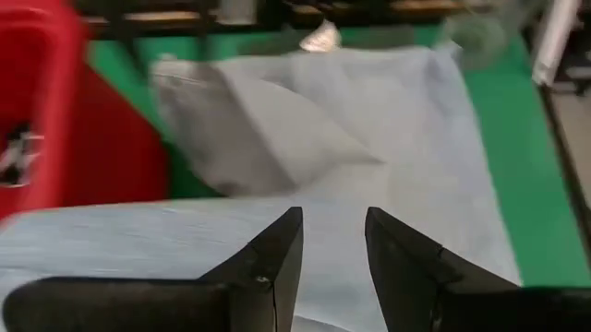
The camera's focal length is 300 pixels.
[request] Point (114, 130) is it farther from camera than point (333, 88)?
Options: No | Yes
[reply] No
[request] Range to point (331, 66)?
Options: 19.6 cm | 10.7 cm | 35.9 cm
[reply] 35.9 cm
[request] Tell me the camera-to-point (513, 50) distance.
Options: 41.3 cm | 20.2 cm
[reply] 41.3 cm
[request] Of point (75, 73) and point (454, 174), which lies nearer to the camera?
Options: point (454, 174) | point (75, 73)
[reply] point (75, 73)
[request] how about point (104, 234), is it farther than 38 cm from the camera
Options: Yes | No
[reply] No
